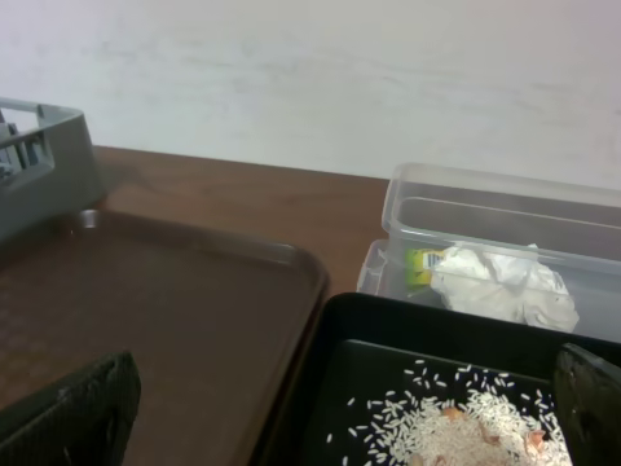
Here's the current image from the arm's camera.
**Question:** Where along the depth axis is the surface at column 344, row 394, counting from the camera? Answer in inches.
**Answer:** About 11.4 inches

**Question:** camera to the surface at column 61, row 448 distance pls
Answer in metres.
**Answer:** About 0.079 metres

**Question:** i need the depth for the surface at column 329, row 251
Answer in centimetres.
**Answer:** About 44.5 centimetres

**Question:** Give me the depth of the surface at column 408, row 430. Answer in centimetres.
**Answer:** About 26.5 centimetres

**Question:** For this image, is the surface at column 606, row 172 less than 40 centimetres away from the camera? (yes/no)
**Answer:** No

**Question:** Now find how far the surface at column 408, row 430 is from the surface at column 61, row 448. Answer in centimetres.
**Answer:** About 23.3 centimetres

